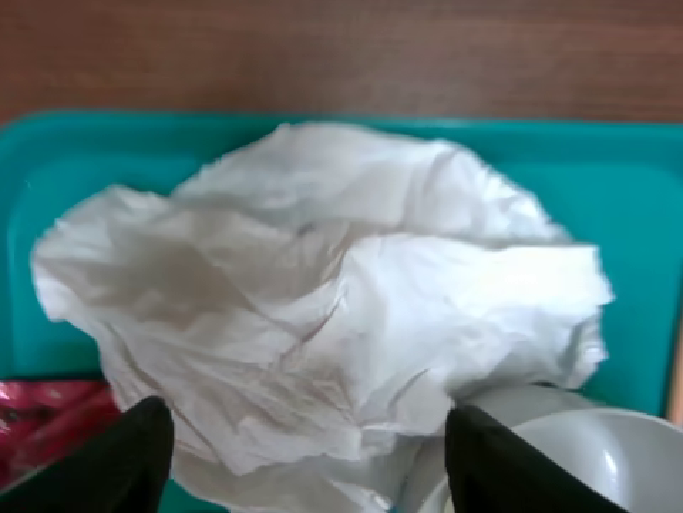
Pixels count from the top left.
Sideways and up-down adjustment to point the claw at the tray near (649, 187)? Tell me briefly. About 5.0in right and 0.8in up.
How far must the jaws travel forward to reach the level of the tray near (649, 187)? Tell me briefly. Looks like 3.8in.
